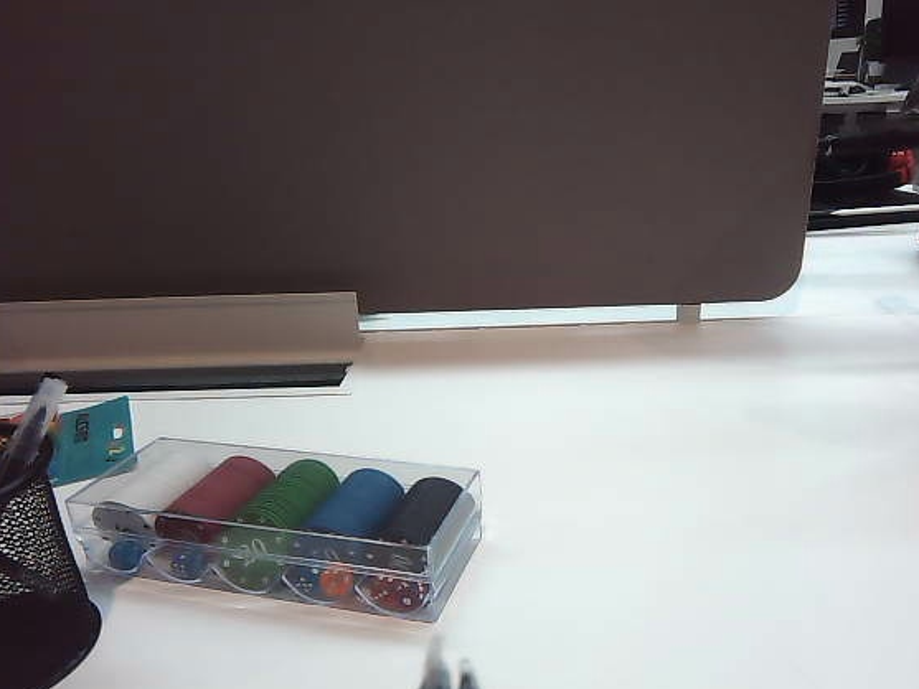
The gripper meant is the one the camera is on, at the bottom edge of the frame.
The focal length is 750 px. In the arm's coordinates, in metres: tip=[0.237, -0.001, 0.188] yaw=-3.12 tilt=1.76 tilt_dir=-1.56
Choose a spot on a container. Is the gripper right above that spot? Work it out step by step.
Container: pixel (25, 569)
Going straight down, the gripper lands: below the picture
Gap right in the picture ≈ -0.211 m
Gap up in the picture ≈ 0.192 m
Picture right, in the arm's axes = (cos(yaw), sin(yaw)) = (cos(-3.12), sin(-3.12)) = (-1.000, -0.022)
Picture up, in the arm's axes = (-sin(yaw), cos(yaw)) = (0.022, -1.000)
Move = gap right · picture right + gap up · picture up = -0.211 · (-1.000, -0.022) + 0.192 · (0.022, -1.000) = (0.215, -0.187) m
New position = tip + move = (0.237, -0.001) + (0.215, -0.187) = (0.452, -0.188) m
Distance to move = √(0.215² + (-0.187)²) = 0.285 m
Lined up (within 0.02 m)? 0.285 ≥ 0.02, so no
